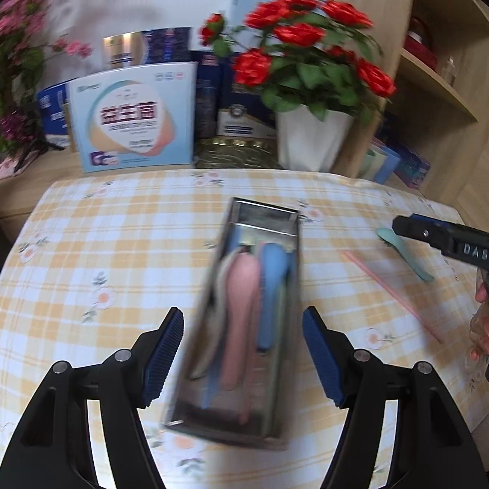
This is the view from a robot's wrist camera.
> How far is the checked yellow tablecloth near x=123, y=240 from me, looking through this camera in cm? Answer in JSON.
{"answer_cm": 29.4}
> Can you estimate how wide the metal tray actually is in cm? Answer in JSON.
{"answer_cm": 9.4}
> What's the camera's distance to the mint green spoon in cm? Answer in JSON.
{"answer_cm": 34.1}
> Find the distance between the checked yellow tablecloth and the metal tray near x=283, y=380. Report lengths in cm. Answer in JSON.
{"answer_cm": 26.5}
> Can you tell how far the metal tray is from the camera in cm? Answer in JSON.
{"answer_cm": 18.8}
